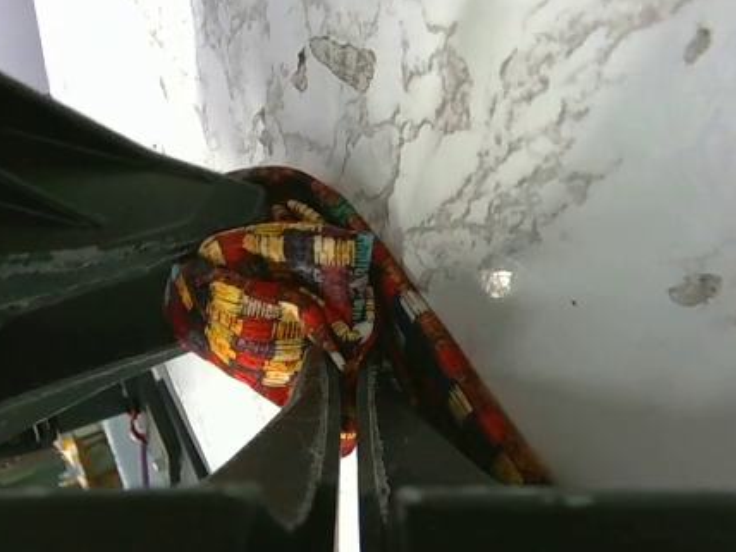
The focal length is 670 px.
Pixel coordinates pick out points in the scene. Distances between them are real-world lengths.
the point at (110, 296) distance from the point at (527, 484)	11 cm.
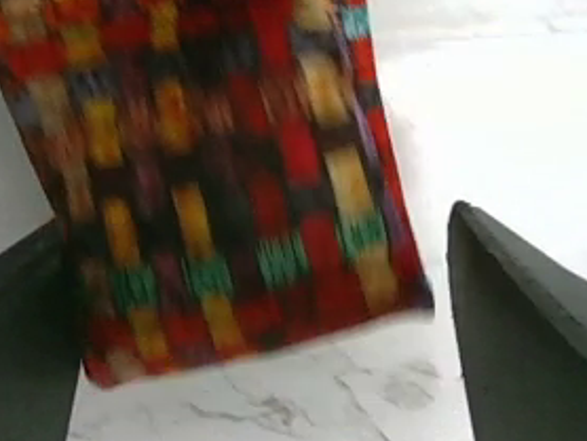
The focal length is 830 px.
the point at (535, 163) distance from the point at (146, 224)	9 cm.
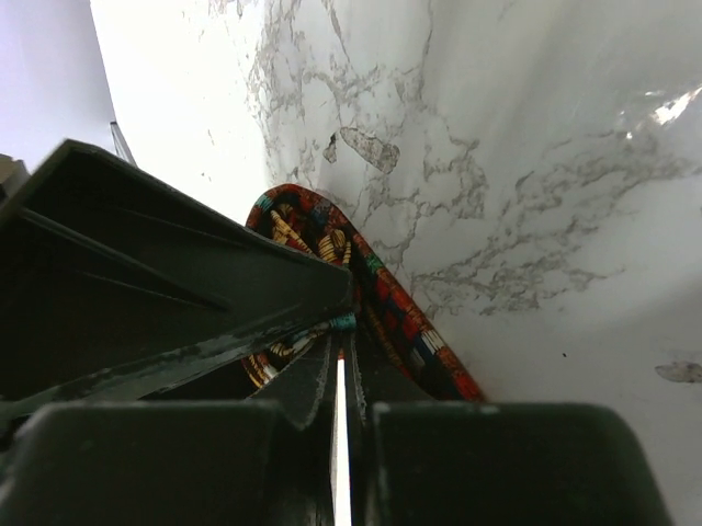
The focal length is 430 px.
the point at (373, 184) distance from the point at (309, 20)	5 cm.
